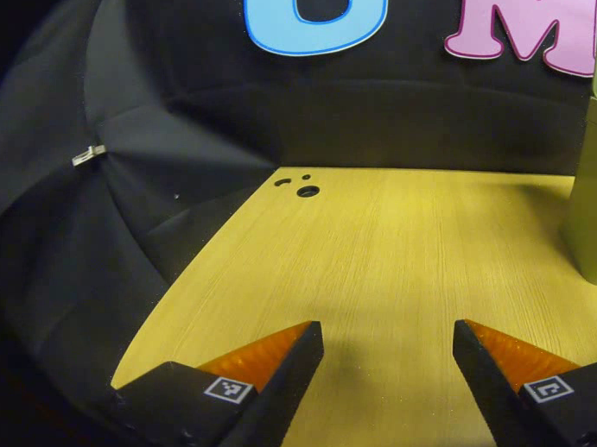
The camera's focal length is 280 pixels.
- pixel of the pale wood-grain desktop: <390, 248>
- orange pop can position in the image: No orange pop can in this image
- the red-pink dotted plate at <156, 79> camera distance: Not in view
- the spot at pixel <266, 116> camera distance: 59.9 cm
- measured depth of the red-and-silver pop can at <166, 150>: No red-and-silver pop can in this image
